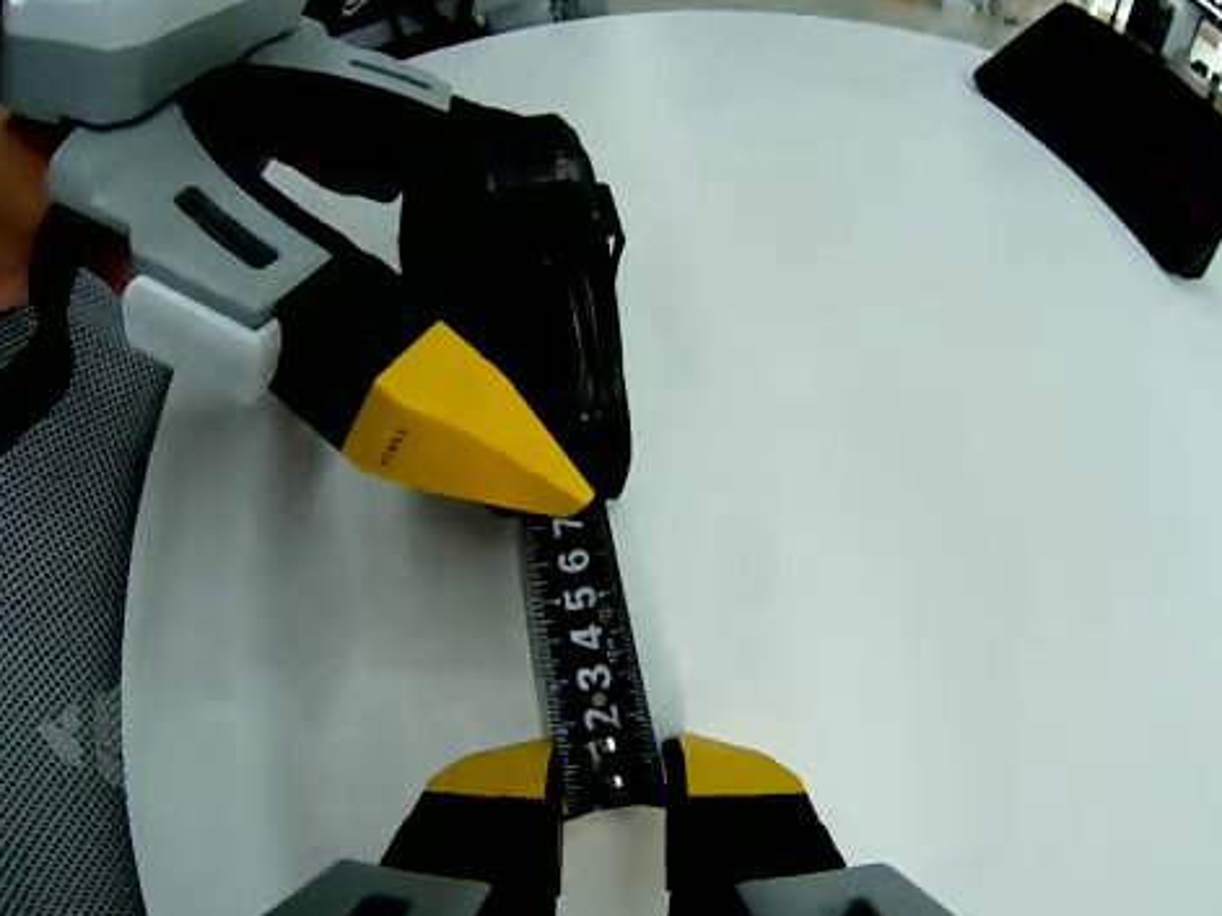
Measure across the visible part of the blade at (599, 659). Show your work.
Actual size ≈ 2.0 cm
Edge pixels: (542, 671), (634, 653)
Size in the image = √((634 − 542)² + (671 − 653)²) = 94 px
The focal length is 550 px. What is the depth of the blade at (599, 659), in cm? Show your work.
Distance = focal length × actual size / size in the image = 550 × 2.0 / 94 = 11.7 cm
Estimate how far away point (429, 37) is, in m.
0.680
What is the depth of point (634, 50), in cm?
32.4
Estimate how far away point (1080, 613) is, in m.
0.127
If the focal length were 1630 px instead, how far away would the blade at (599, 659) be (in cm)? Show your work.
Distance = focal length × actual size / size in the image = 1630 × 2.0 / 94 = 34.7 cm
